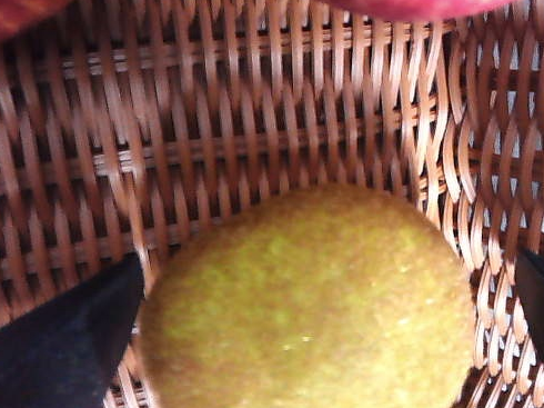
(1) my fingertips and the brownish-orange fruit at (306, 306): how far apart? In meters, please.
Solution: roughly 0.024 m
